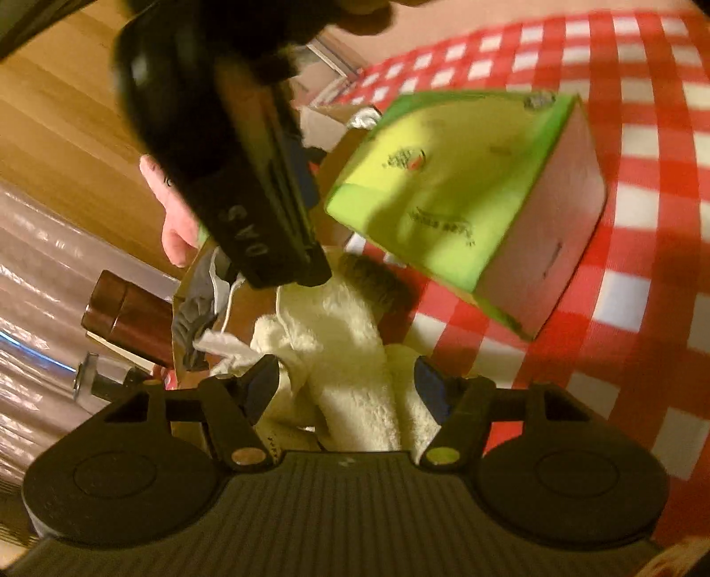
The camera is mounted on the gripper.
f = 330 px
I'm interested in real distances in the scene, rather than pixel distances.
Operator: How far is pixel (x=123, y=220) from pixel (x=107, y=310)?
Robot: 20.0 centimeters
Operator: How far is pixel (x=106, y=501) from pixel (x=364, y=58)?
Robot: 62.3 centimeters
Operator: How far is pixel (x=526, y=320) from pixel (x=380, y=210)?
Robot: 8.3 centimeters
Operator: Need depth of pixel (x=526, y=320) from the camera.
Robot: 12.9 centimeters
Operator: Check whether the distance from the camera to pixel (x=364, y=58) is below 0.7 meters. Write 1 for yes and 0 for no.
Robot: 1
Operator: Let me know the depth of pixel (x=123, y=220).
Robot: 52.5 centimeters
